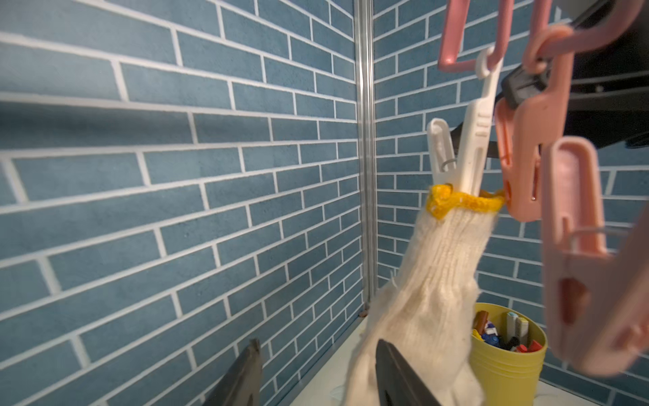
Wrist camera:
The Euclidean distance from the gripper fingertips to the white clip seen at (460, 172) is 12.9 cm.
